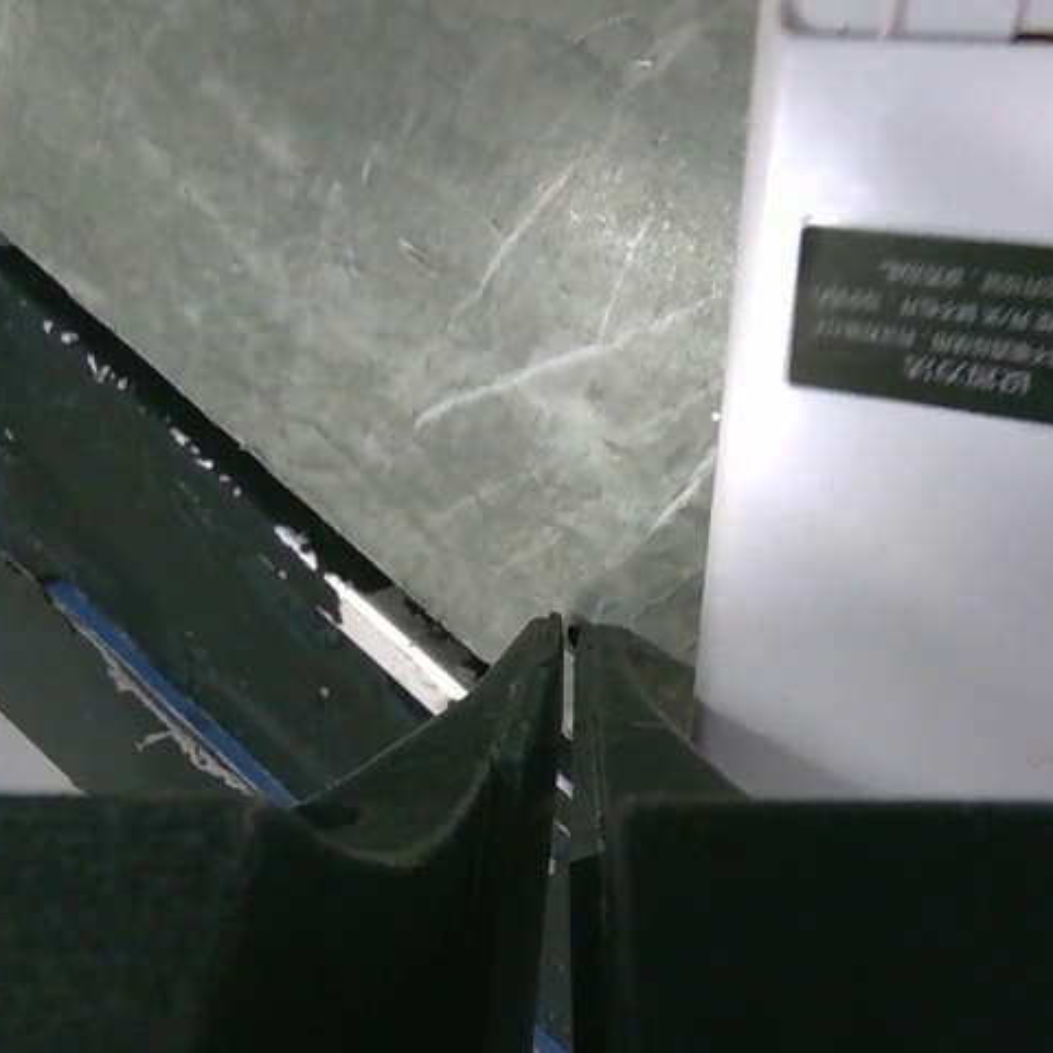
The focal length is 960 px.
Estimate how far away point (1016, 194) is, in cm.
8.7
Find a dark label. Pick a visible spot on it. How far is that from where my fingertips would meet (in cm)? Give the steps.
Where the fingertips would meet: pixel (568, 642), depth ≈ 14.9 cm
Dark label: pixel (986, 327), depth ≈ 9.3 cm
Ahead = object depth - fingertip depth = 9.3 - 14.9 = -5.6 cm
Right of the fingertips ≈ 4.3 cm
Down from the fingertips ≈ -3.8 cm
Distance = √(ahead² + right² + down²) = √((-5.6)² + 4.3² + (-3.8)²) = 8.0 cm
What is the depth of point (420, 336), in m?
0.15
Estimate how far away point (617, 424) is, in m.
0.14
